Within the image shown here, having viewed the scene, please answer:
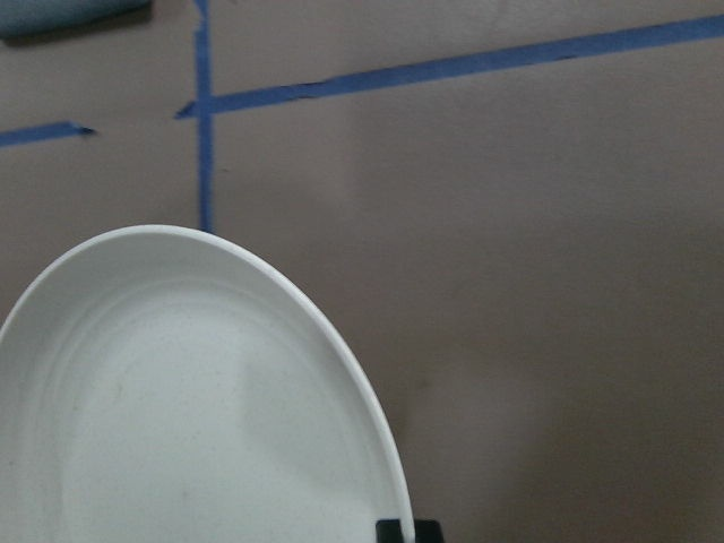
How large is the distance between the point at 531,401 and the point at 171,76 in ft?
0.821

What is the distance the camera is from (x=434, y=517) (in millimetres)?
241

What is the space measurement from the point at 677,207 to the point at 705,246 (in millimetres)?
20

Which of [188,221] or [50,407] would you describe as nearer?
[50,407]

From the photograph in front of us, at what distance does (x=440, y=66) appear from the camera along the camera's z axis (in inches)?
9.98

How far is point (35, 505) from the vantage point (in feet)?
0.736

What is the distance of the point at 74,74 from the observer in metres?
0.300

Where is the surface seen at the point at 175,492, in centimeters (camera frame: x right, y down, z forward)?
(-7.4, 8.9, 20.7)

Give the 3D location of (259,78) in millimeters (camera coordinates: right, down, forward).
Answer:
(-54, -100, 275)

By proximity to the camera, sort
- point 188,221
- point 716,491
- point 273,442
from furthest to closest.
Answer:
point 188,221 > point 716,491 > point 273,442

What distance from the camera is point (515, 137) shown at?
0.244m

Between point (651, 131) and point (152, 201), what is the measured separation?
250mm

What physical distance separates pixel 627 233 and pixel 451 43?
121 mm

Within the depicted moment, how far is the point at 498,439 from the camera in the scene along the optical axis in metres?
0.237

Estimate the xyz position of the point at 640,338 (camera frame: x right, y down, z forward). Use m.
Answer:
(0.121, 0.030, 0.227)

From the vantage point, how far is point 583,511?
22.8 centimetres

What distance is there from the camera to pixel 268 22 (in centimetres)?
27.4

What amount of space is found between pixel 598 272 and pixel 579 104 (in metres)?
0.077

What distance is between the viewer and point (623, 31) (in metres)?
0.236

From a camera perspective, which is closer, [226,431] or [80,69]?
[226,431]

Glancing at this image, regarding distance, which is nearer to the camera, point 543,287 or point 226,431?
point 226,431

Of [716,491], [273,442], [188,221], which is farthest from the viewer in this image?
[188,221]

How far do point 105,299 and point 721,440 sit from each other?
0.856 feet
